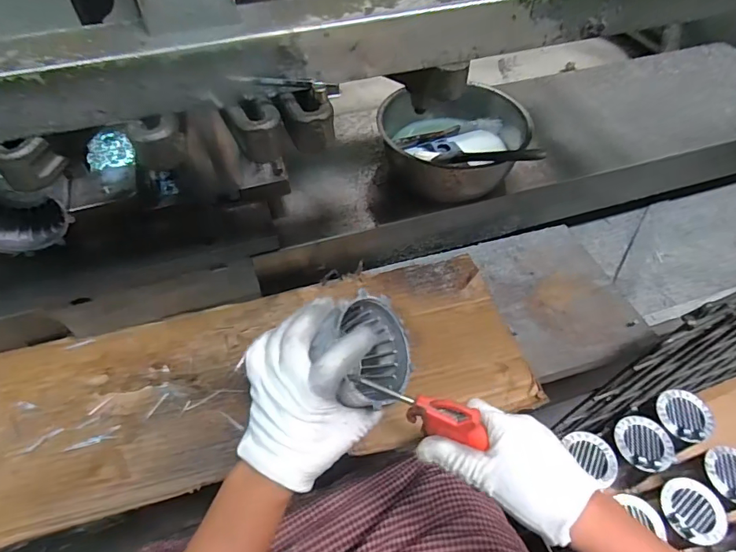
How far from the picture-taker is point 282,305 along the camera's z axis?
0.544 m

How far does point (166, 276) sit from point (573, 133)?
60.1 cm

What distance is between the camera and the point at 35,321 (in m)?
0.518

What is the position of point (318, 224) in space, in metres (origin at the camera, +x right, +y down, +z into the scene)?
(-0.061, -0.064, 0.556)

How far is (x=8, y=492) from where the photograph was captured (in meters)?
0.416

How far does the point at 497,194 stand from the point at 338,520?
1.565ft

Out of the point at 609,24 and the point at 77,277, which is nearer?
the point at 609,24

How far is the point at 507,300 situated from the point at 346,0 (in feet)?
1.250

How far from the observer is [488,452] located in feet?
1.157

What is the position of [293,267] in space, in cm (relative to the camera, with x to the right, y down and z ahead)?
(-9.8, -1.2, 59.1)

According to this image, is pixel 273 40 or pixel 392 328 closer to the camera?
pixel 273 40

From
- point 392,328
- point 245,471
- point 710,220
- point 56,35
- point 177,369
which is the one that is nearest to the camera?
point 56,35

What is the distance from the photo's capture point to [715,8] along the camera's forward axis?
370 mm

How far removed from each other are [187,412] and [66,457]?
0.116 meters

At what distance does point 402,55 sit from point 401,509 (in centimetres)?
51.8

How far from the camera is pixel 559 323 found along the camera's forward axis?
532mm

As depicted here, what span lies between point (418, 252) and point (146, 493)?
415mm

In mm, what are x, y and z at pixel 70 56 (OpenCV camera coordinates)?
(-173, -128, 262)

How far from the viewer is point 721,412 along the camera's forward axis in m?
0.912

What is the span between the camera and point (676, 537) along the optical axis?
639 mm

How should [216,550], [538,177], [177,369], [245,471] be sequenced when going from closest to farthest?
[216,550]
[245,471]
[177,369]
[538,177]

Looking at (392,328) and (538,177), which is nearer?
(392,328)

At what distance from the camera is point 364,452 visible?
444mm
